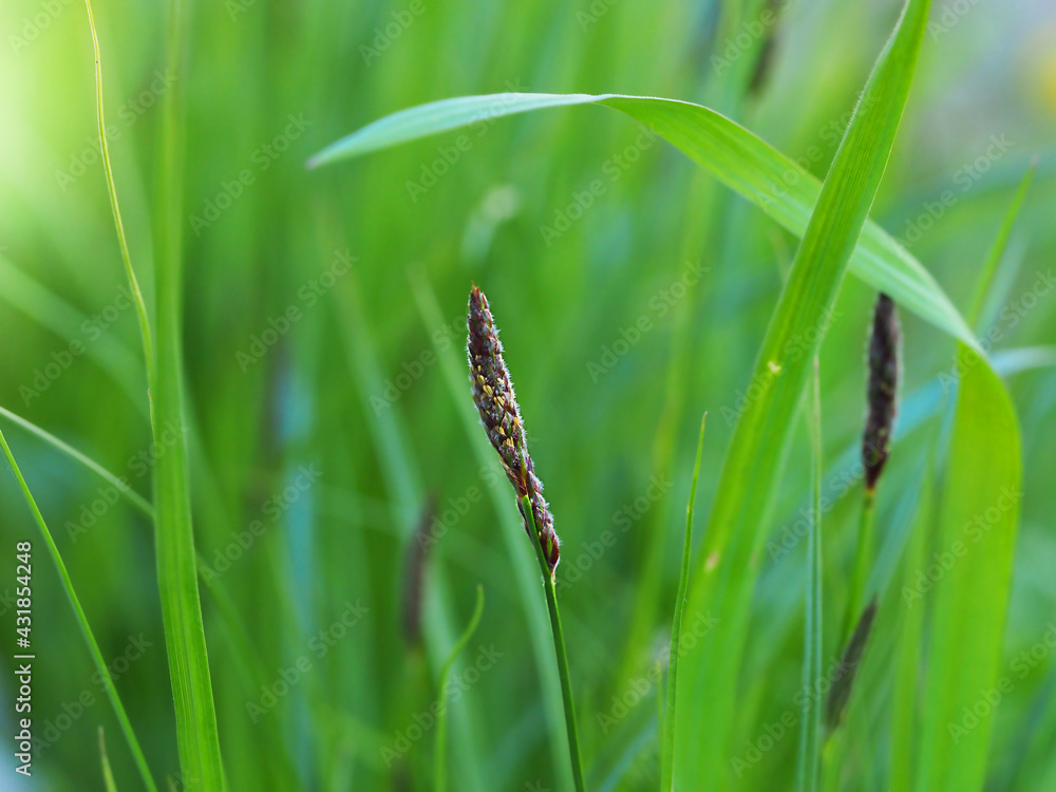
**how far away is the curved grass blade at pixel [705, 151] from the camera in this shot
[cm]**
around 13.0 cm

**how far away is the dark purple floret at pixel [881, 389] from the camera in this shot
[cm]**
around 13.3 cm

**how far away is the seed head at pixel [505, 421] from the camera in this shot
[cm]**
around 10.4 cm

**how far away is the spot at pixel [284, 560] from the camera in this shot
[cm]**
around 19.6 cm

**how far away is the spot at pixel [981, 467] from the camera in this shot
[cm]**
around 14.1 cm

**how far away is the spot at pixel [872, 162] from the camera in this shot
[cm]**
around 11.9 cm

